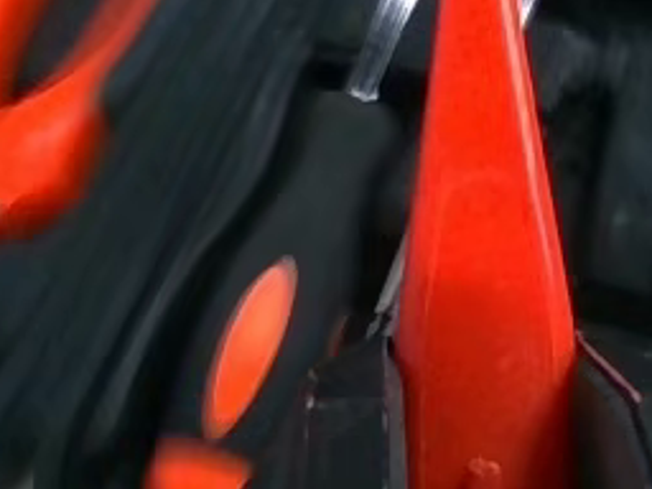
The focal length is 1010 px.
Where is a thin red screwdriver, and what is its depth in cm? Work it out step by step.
Location: (474, 291)
Edge pixels: (405, 402), (568, 398)
Size in pixels = sqrt((568 - 405)**2 + (402 - 398)**2) = 163 px
Actual size ~ 1.4 cm
Distance = focal length * actual size / size in pixels = 1010 * 1.4 / 163 = 8.7 cm
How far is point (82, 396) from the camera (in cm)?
15.9
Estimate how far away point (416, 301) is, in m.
0.094
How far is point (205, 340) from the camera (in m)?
0.165
